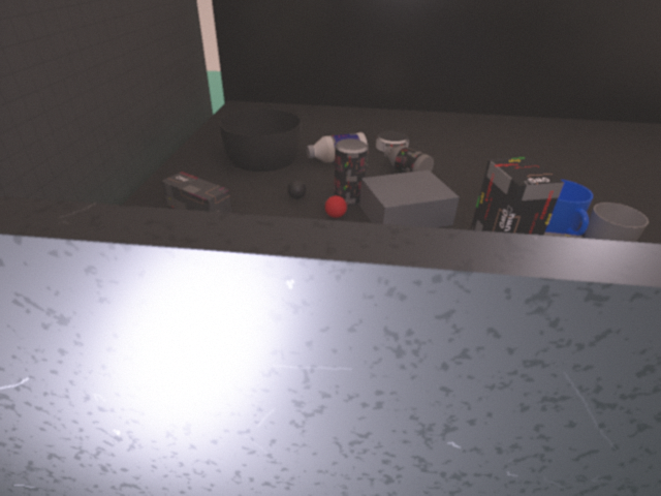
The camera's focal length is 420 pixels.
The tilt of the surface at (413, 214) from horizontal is 90°.
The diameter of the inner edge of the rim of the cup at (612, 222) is 8.2 cm.
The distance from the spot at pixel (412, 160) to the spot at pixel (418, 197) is 20.9 cm.
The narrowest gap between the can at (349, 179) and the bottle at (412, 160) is 13.9 cm.
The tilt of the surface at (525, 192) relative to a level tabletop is 90°.
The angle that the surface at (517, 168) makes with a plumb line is 90°.
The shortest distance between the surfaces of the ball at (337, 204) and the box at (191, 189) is 18.6 cm.
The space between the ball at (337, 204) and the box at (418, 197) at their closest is 4.0 cm.
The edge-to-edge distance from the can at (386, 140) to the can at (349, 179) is 23.1 cm.
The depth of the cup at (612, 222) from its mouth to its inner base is 5.9 cm.
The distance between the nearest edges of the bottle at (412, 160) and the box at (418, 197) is 6.4 cm.
